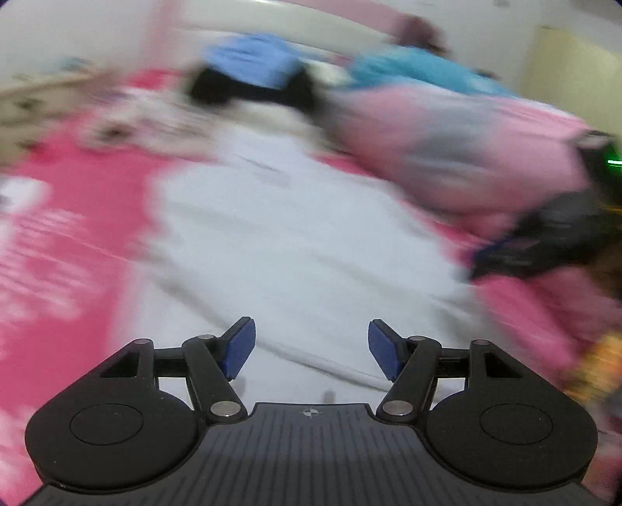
Along the viewing direction, how far away is point <261, 422>? Use inches.
About 2.2in.
Looking at this photo, is point <255, 281> farther from the camera than point <208, 401>? Answer yes or no.
Yes.
Camera distance of point <414, 57>? Use inches.
About 24.0in.
For the log: distance between point <208, 401> and point <414, 57>? Use inches.
About 33.1in.
